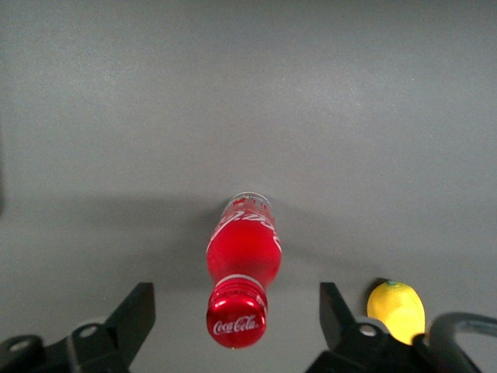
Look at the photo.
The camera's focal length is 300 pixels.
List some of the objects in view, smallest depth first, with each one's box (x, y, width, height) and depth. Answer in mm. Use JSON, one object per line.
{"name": "red coca-cola bottle", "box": [207, 192, 74, 156], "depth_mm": 165}
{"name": "yellow lemon", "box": [367, 281, 59, 64], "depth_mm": 286}

